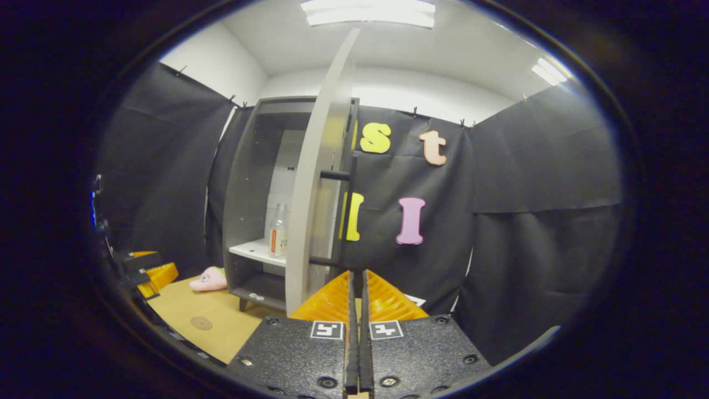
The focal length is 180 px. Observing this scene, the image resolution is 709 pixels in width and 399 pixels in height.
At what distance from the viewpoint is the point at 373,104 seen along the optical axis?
1104 millimetres

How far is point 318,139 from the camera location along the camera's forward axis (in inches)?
5.14

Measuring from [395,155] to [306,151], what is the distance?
93.4cm

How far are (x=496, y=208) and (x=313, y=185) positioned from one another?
952mm

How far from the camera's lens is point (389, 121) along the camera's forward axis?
1013 mm

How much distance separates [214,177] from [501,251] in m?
1.678

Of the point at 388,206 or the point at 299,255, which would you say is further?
the point at 388,206

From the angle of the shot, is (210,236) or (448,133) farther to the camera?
(448,133)

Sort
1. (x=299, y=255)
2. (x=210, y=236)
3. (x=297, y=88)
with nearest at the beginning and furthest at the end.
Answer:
(x=299, y=255) < (x=210, y=236) < (x=297, y=88)

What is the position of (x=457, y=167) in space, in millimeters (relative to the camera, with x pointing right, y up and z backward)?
(622, 251, -933)

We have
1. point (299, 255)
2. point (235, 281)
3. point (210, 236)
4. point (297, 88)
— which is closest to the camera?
point (299, 255)

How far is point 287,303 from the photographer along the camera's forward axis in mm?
117

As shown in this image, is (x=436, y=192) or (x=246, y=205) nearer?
(x=246, y=205)

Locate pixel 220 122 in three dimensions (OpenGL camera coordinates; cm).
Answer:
(-91.2, 62.4, -80.1)

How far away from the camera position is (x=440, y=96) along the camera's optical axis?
1.118 m

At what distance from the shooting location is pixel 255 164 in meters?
0.572

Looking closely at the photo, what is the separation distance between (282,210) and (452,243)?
0.872 m

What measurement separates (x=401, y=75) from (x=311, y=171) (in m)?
1.815

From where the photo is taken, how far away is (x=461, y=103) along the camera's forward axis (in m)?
1.092

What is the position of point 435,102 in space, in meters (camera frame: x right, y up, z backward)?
(0.638, 0.918, -1.092)

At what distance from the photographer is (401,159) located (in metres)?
0.965

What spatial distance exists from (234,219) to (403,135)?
3.387 feet

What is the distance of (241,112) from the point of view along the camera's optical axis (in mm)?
929
